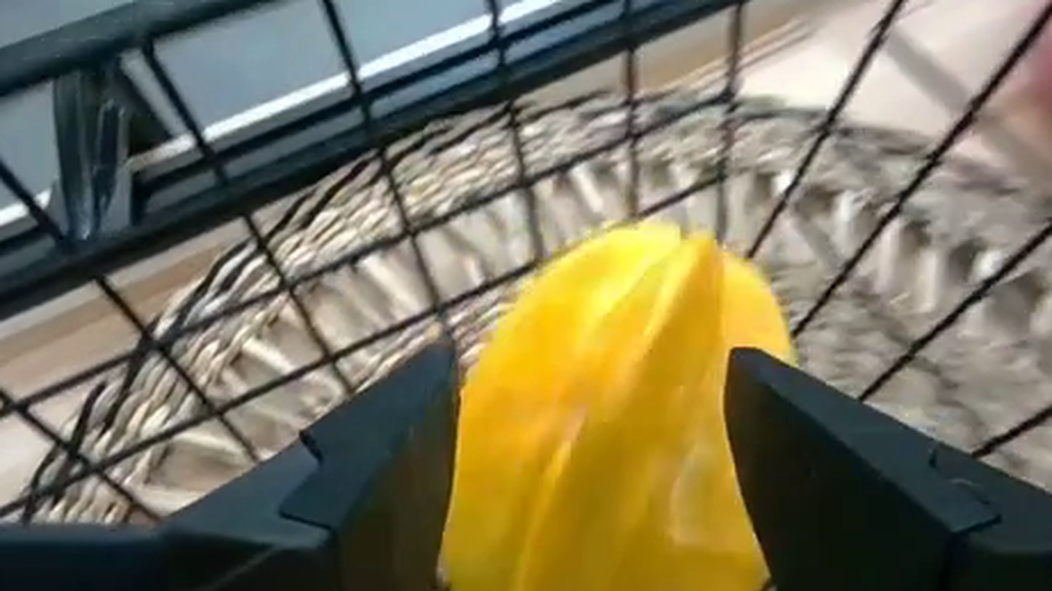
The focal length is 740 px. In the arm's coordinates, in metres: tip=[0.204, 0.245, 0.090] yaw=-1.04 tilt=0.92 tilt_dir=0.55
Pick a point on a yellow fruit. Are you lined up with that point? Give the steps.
Yellow fruit: pixel (603, 432)
Spot straight below the gripper: (599, 444)
Error right in the image ≈ 0.001 m
Error up in the image ≈ 0.003 m
Image right, in the arm's axes = (cos(yaw), sin(yaw)) = (cos(-1.04), sin(-1.04)) = (0.506, -0.862)
Image up, in the arm's axes = (-sin(yaw), cos(yaw)) = (0.862, 0.506)
Move = error right · image right + error up · image up = 0.001 · (0.506, -0.862) + 0.003 · (0.862, 0.506) = (0.003, 0.001) m
New position = tip + move = (0.204, 0.245) + (0.003, 0.001) = (0.207, 0.246) m
Distance to move = √(0.003² + 0.001²) = 0.003 m
Lined up (within 0.02 m)? 0.003 < 0.02, so yes
